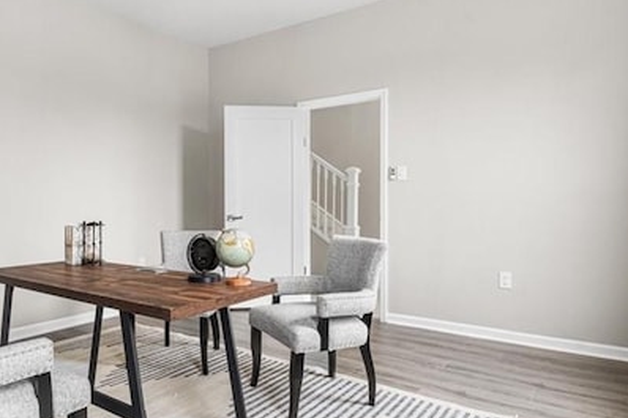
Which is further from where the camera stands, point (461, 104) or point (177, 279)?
point (461, 104)

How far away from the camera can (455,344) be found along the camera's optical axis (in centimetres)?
366

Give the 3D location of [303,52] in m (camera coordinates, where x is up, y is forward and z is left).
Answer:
(1.50, 4.67, 0.12)

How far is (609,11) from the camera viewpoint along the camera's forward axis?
3427 mm

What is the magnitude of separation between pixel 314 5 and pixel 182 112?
5.66ft

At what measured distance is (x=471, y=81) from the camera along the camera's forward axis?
3.87 meters

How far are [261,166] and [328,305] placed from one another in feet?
8.69

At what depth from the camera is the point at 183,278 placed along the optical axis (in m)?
2.10

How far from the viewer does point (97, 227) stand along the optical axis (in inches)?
101

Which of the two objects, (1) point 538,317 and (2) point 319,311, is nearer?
(2) point 319,311

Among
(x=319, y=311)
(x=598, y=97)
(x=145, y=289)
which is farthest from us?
(x=598, y=97)

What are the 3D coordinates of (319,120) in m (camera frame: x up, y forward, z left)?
(1.24, 6.84, -0.04)

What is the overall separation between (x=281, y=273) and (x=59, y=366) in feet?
10.6

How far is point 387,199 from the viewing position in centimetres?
421

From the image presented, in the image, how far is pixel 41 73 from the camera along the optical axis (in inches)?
139

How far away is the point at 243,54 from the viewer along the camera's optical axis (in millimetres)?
5060

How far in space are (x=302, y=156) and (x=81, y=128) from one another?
2074mm

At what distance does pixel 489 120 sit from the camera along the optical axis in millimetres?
3810

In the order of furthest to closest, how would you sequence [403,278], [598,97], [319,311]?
[403,278], [598,97], [319,311]

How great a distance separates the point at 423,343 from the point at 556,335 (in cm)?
87

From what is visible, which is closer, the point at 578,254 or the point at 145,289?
the point at 145,289

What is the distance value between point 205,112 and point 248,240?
3629mm

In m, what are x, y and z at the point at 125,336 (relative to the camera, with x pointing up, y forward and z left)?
(-0.43, 1.54, 0.63)
